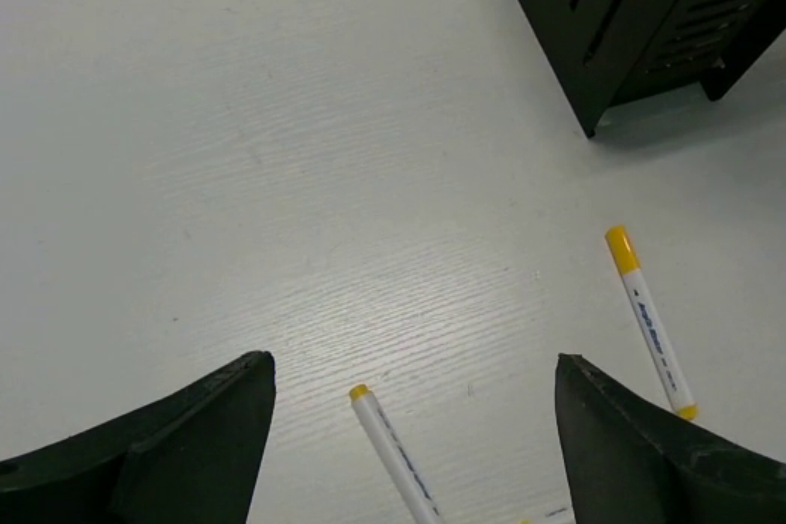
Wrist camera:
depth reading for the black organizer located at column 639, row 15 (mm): 304
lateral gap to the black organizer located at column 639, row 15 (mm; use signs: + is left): -112
